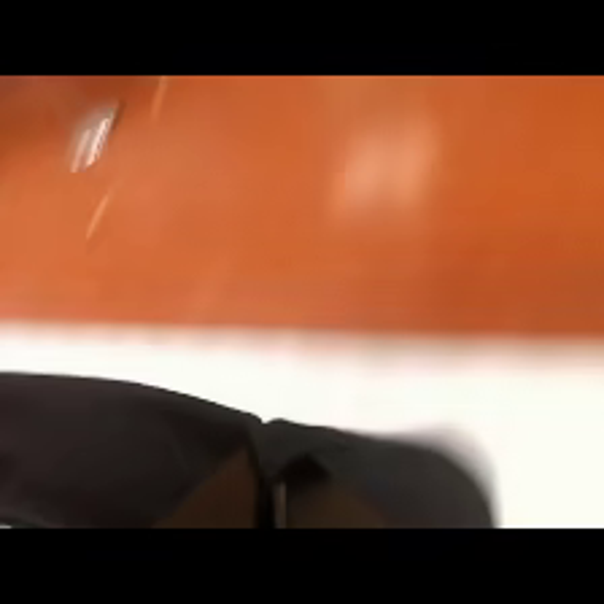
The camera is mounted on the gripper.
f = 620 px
What is the distance between the camera and the spot at <230, 500>?

around 0.145m

Quick one: depth of the spot at <327, 497>?

around 0.147m

what's the real distance the spot at <230, 500> to the spot at <327, 497>

around 0.023m

